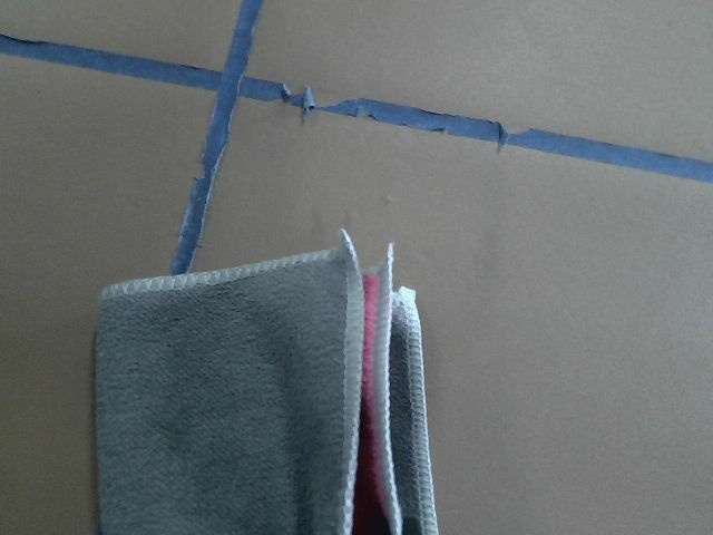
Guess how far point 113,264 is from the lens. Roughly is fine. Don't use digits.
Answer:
two hundred nineteen millimetres
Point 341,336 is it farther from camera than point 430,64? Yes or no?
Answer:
no
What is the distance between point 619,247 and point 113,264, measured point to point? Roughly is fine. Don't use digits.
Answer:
two hundred nineteen millimetres
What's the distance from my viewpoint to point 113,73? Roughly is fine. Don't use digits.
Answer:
two hundred thirty-nine millimetres
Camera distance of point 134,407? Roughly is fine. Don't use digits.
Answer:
two hundred four millimetres
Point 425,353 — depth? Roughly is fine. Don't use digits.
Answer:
two hundred sixteen millimetres
